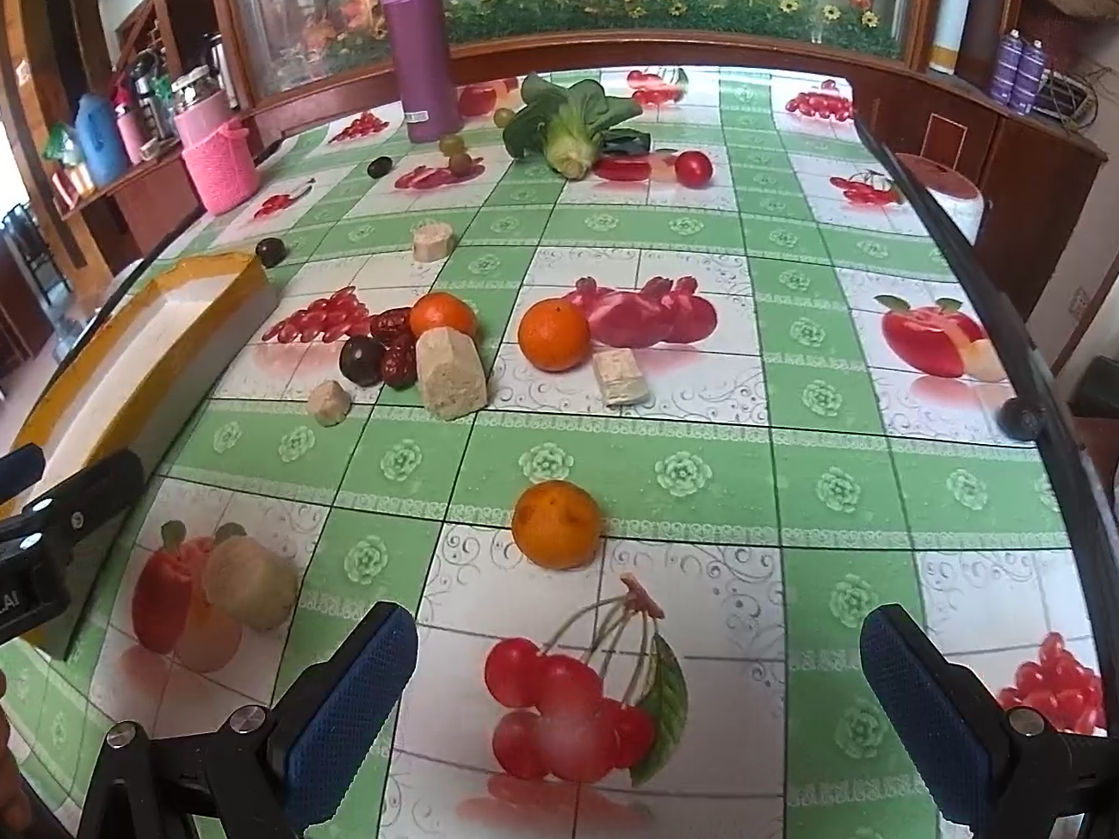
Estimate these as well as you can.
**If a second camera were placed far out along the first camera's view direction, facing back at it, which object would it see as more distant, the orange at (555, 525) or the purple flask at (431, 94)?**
The orange

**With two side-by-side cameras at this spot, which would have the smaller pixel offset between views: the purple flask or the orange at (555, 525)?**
The purple flask

